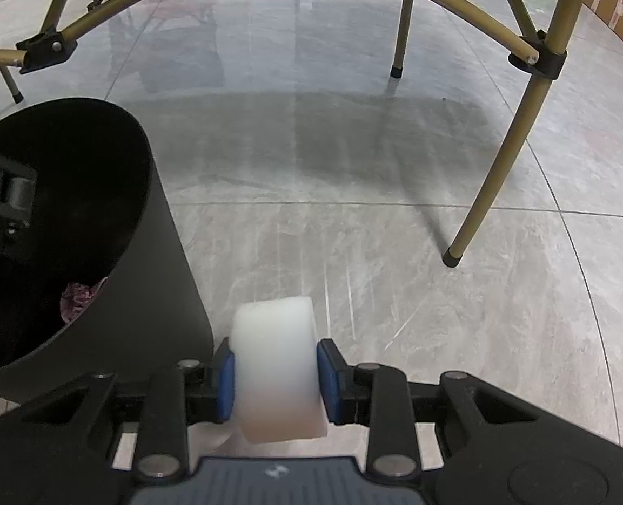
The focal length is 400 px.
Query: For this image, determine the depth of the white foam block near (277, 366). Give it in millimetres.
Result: Somewhere near 123 mm.
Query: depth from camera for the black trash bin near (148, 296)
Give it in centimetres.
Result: Close to 21.9 cm.
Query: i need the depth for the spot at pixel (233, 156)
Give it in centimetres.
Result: 60.3 cm from the camera.
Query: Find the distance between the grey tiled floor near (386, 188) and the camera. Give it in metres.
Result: That's 0.585 m.
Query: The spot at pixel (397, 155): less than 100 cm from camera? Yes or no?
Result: Yes
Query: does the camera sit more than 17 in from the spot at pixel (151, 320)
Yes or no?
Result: No
